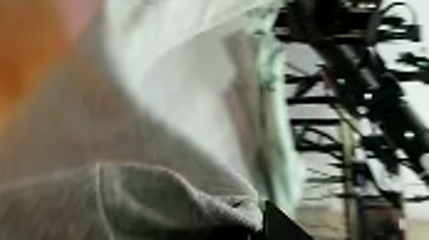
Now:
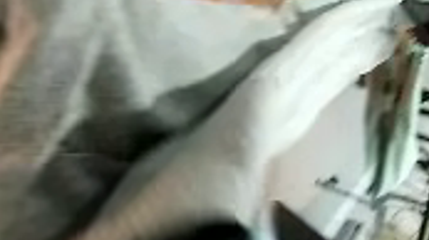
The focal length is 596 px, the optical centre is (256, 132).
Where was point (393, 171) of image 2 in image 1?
[283, 196]
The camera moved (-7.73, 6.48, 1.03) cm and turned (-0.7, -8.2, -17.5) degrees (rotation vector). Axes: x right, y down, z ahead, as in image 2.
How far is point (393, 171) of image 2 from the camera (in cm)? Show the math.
In image 1: (283, 196)
Lens distortion: small
Without the rotation = (283, 196) rotated by (0.7, 8.2, 17.5) degrees = (348, 208)
Disparity in x = 348 - 393 = -45 px
Pixels from centre = 348 - 256 = 92 px
Depth = (focal length * move right - pixels from centre * move ahead) / disparity = (596 * (-7.73) - 92 * 1.03) / (-45) = (-4607.08 - 94.76) / (-45) = -4701.84 / (-45) = 104.5 cm
